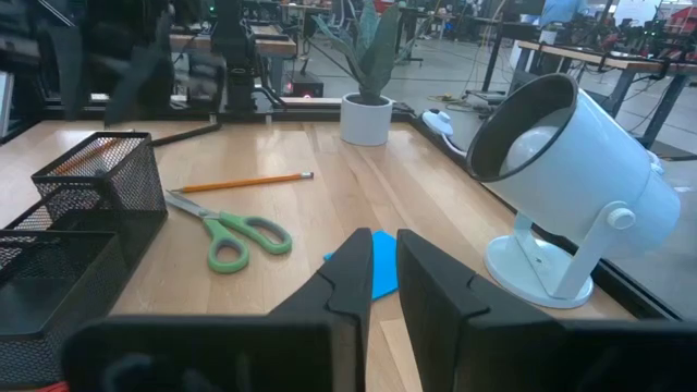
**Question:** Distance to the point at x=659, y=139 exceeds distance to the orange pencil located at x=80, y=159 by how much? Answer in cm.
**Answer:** ~284.2 centimetres.

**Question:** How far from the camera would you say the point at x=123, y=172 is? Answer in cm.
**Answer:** ~31.1 centimetres.

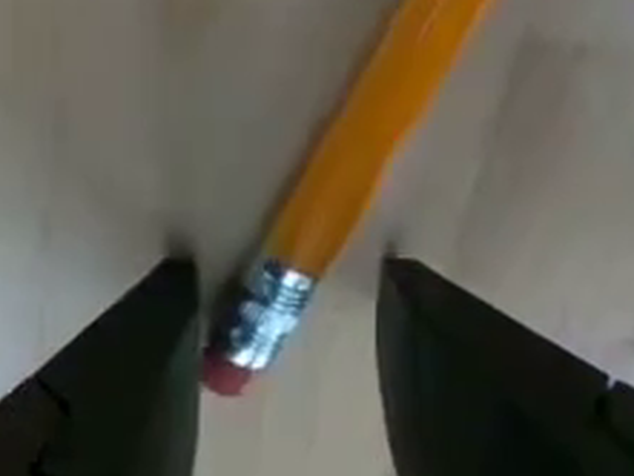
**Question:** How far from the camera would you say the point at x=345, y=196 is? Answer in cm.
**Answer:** ~9.9 centimetres.

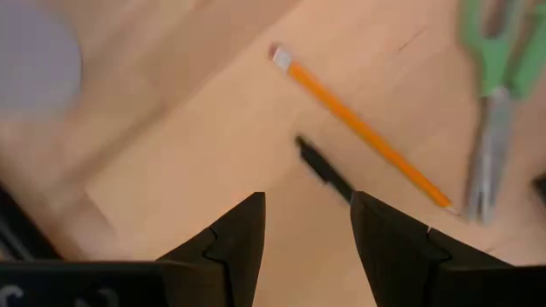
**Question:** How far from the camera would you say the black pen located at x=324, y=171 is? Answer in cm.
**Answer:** ~21.8 centimetres.

